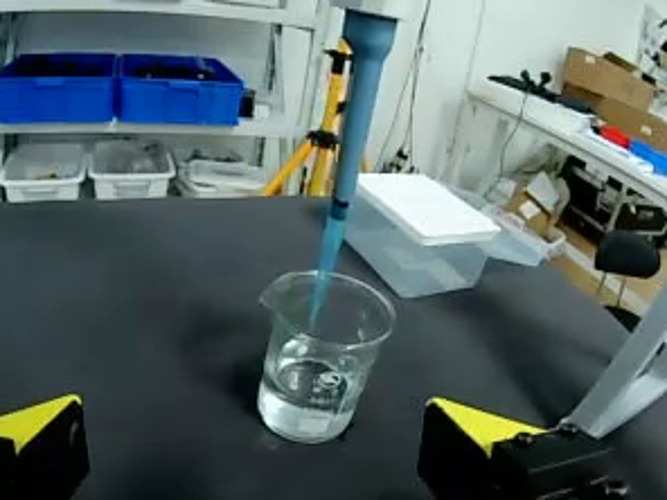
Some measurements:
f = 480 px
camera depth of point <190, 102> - 5 ft
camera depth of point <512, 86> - 7 ft
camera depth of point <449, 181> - 9 ft
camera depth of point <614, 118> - 9 ft
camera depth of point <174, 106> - 5 ft
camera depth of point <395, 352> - 1 ft
